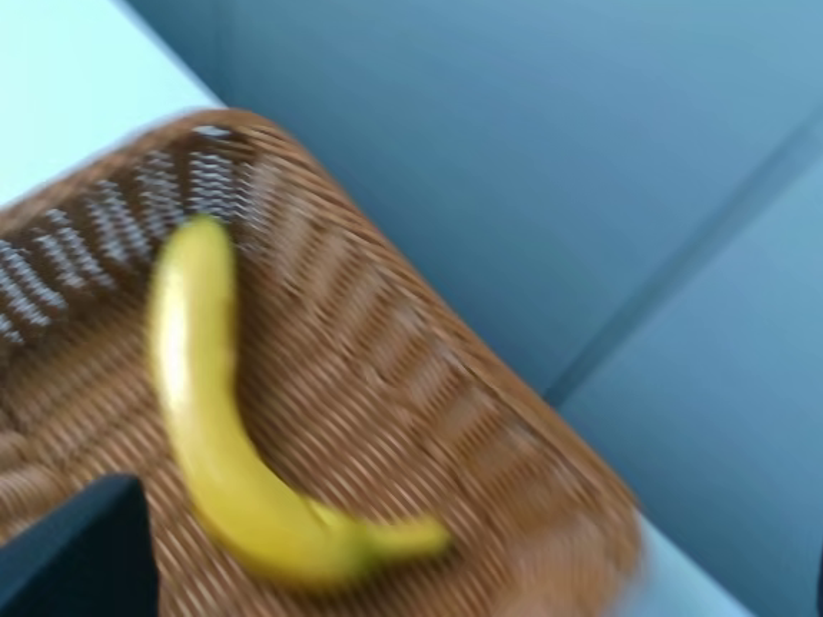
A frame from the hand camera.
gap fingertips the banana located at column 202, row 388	26.7 cm
